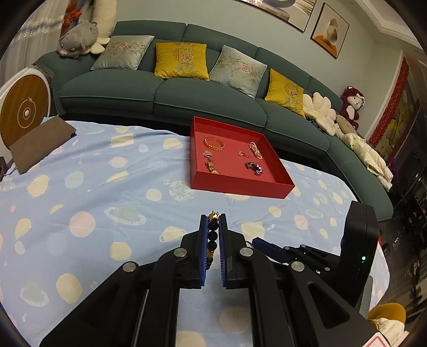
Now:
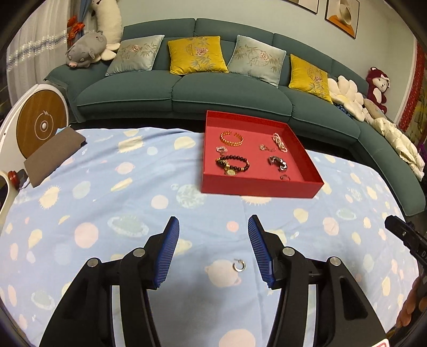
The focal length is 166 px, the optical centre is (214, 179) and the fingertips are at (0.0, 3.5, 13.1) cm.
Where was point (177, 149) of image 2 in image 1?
[166, 149]
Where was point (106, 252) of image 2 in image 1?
[104, 240]
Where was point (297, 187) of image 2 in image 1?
[272, 188]
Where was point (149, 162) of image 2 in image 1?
[141, 158]
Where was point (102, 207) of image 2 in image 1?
[98, 197]
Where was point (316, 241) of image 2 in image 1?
[289, 233]
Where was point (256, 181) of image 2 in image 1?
[238, 180]
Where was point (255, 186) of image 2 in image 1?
[237, 184]
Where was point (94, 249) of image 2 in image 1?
[90, 238]
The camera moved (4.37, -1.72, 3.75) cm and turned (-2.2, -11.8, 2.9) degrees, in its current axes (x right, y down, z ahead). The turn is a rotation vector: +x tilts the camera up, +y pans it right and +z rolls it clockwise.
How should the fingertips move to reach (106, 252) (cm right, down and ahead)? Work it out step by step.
In image 1: (104, 240)
Lens distortion: too large to triangulate
Estimated depth ≈ 18.4 cm
Right of the camera ≈ -15.5 cm
Down from the camera ≈ 10.5 cm
Offset = (right, down, depth) - fingertips = (-15.5, 10.5, 18.4) - (0.0, 3.5, 13.1) = (-15.5, 7.0, 5.3) cm
Between the fingers? no
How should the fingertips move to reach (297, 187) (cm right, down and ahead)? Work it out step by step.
In image 1: (272, 188)
Lens distortion: too large to triangulate
Estimated depth ≈ 27.8 cm
Right of the camera ≈ 15.3 cm
Down from the camera ≈ 1.5 cm
Offset = (right, down, depth) - fingertips = (15.3, 1.5, 27.8) - (0.0, 3.5, 13.1) = (15.3, -2.0, 14.7) cm
Between the fingers? no
